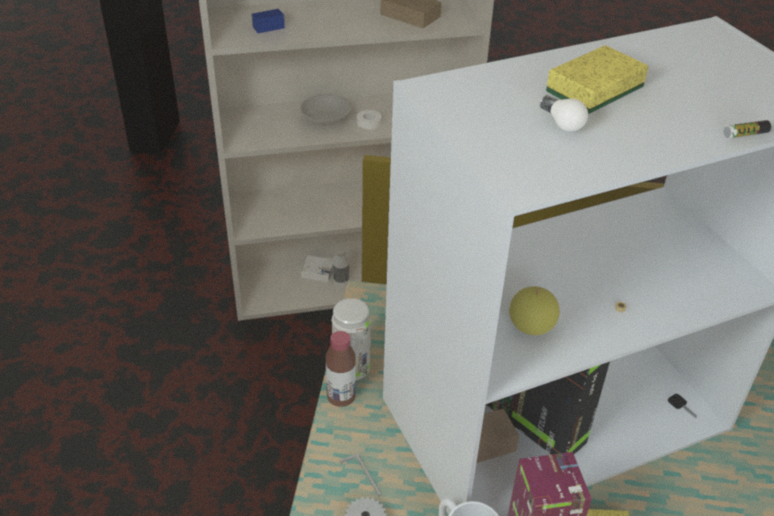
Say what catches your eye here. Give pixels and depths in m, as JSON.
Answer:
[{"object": "jar", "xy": [358, 330], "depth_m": 1.353}, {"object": "bottle", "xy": [340, 370], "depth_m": 1.333}]

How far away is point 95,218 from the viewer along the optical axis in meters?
2.894

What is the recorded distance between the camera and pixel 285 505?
82.09 inches

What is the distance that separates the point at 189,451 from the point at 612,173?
1.594m

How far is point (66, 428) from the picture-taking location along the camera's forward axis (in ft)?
7.353

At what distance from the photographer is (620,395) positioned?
1414 mm

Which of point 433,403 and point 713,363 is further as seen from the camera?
point 713,363

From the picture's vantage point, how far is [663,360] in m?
1.474

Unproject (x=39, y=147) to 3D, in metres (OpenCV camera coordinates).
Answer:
(-1.269, -0.402, 3.194)

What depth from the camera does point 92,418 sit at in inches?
89.32

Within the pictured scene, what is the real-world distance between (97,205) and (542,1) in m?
2.419

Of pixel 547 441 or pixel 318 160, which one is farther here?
pixel 318 160

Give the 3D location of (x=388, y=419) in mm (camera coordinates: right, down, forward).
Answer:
(2, 254, 1373)

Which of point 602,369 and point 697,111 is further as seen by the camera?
point 602,369

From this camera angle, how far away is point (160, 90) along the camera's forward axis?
3103mm

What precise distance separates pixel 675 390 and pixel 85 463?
1452mm

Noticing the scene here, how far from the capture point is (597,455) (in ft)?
4.342

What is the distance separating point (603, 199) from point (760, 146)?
2.492 ft
